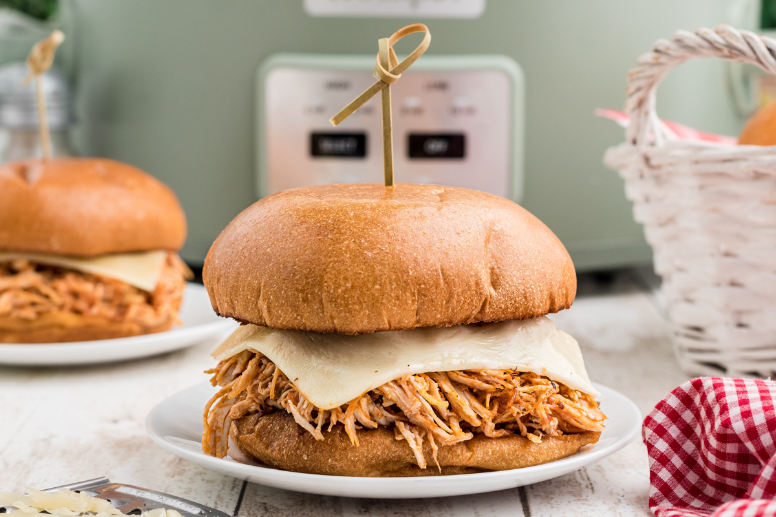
Q1. Distance, the cheese slice on second sandwich at (411, 354) to the wooden skewer pick at (385, 88)?
A1. 10.0 cm

Q2. i need the depth for the toasted bun crust at (385, 261)
A2. 38.1 cm

Q3. So how long's the cheese slice on second sandwich at (411, 354)?
A3. 12.0 cm

Q4. What depth does the camera see the wooden skewer pick at (385, 88) at?
A4. 43.0 cm

Q5. Roughly how long would you say the toasted bun crust at (385, 261) is?
A5. 11.8 cm

